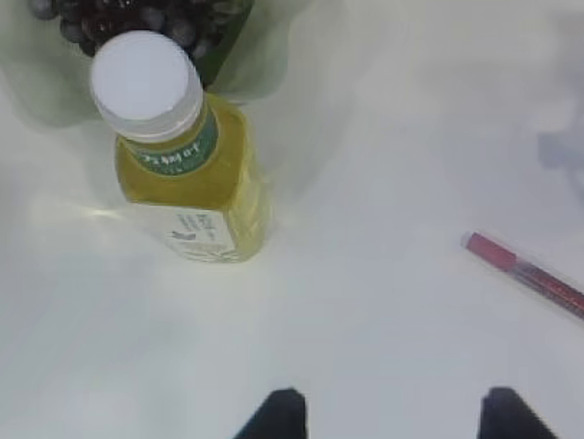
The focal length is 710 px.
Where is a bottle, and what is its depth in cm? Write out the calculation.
Pixel: (186, 167)
Opposite edges: (117, 167), (248, 127)
Size in pixels = sqrt((248 - 117)**2 + (167 - 127)**2) = 137 px
True size ~ 6.5 cm
Distance from the camera = focal length * true size / size in pixels = 710 * 6.5 / 137 = 33.7 cm
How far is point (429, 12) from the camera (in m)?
0.523
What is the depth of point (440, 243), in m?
0.482
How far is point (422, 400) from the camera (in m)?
0.457
